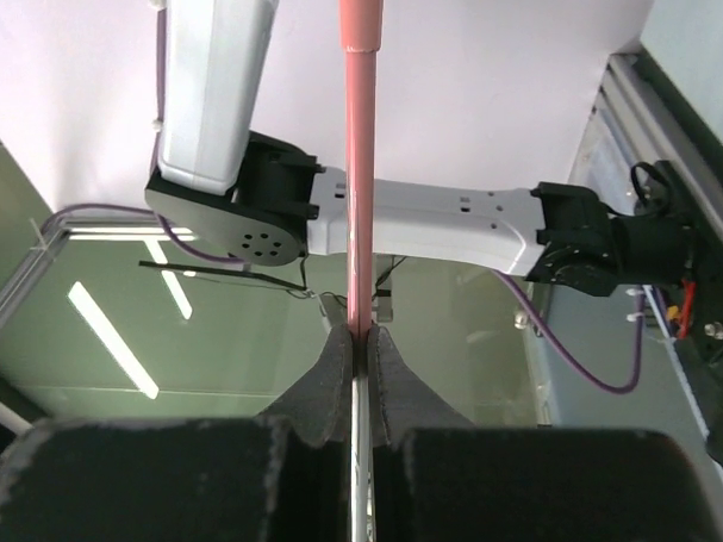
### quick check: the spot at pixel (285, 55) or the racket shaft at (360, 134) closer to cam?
the racket shaft at (360, 134)

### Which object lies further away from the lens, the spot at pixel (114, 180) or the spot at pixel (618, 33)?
the spot at pixel (114, 180)

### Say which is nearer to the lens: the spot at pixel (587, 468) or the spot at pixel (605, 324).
the spot at pixel (587, 468)

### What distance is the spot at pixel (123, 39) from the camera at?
60.7 cm

